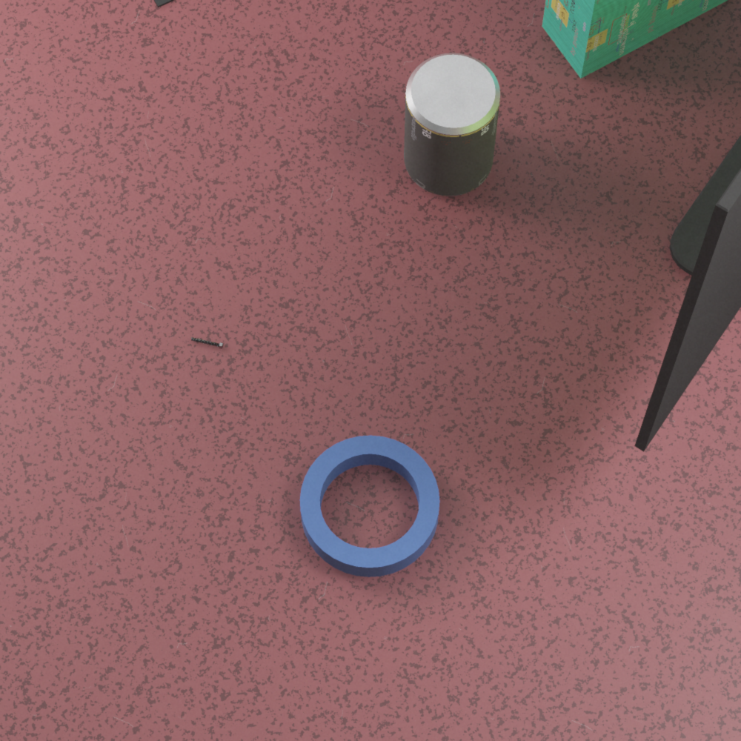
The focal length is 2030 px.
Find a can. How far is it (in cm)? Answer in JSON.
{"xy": [450, 124], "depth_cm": 157.2}
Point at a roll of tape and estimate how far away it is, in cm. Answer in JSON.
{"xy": [364, 456], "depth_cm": 156.2}
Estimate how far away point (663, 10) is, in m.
1.69
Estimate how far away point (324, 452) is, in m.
1.56
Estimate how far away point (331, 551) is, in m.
1.53
